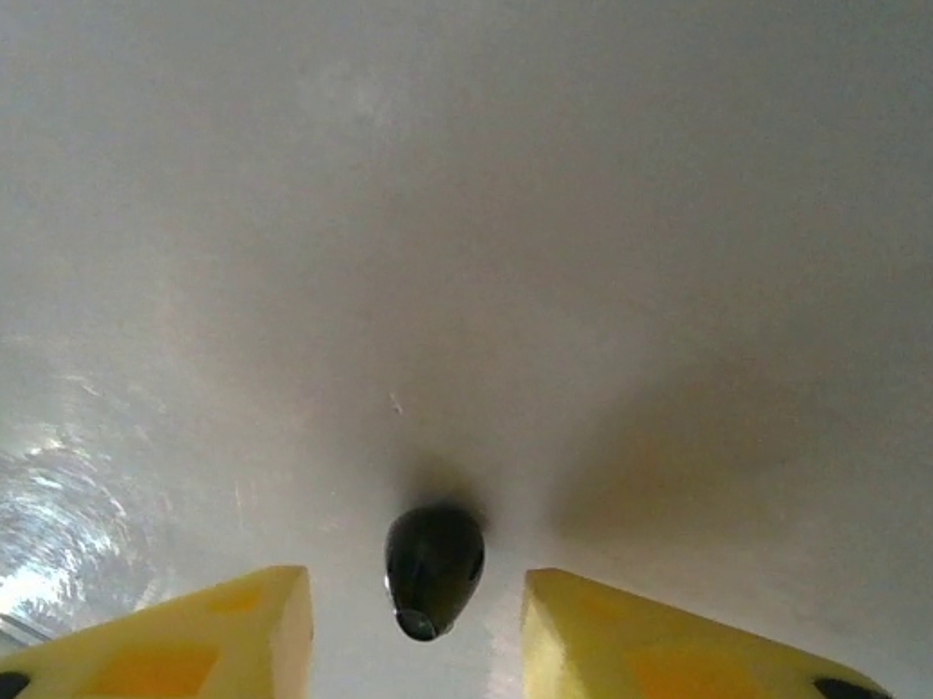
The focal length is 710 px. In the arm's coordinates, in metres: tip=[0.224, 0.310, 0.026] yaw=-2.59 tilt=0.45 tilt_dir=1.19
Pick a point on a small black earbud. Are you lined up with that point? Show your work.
Small black earbud: at (436, 539)
Where the gripper would land: (417, 599)
Offset right in the image ≈ 0.000 m
Offset up in the image ≈ 0.008 m
Image right, in the arm's axes = (cos(yaw), sin(yaw)) = (cos(-2.59), sin(-2.59)) = (-0.852, -0.524)
Image up, in the arm's axes = (-sin(yaw), cos(yaw)) = (0.524, -0.852)
Move = offset right × image right + offset up × image up = 0.000 × (-0.852, -0.524) + 0.008 × (0.524, -0.852) = (0.004, -0.007) m
Target = tip + move = (0.224, 0.310) + (0.004, -0.007) = (0.228, 0.303) m
Distance to move = √(0.004² + (-0.007)²) = 0.008 m
Lined up (within 0.02 m)? 0.008 < 0.02, so yes
